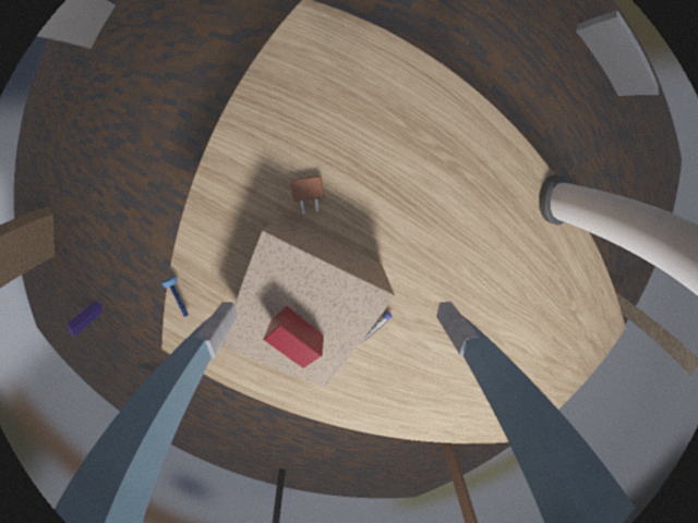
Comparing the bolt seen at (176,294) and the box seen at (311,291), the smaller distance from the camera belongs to the box.
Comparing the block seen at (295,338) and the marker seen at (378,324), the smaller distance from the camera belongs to the block.
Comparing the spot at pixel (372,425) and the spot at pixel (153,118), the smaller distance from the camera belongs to the spot at pixel (372,425).
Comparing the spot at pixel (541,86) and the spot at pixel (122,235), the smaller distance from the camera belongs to the spot at pixel (541,86).
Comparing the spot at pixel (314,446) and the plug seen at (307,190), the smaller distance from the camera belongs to the plug seen at (307,190).
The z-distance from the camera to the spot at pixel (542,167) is 292 mm.
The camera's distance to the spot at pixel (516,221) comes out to 327 mm.
